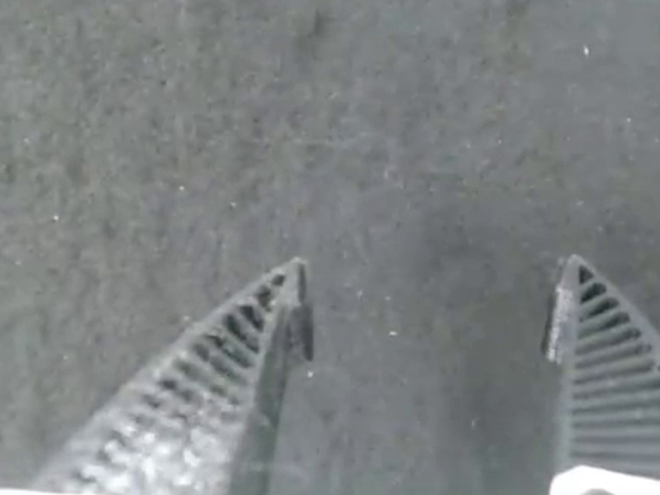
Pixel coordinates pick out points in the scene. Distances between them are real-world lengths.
Query: how far away is point (352, 443) from point (124, 286)
Result: About 6.6 centimeters, straight-line.
Query: Depth of point (352, 443) from the viewer?
Result: Estimated at 15.6 centimeters.
Query: what's the real distance point (139, 0) to point (51, 391)
Result: roughly 10.3 centimeters
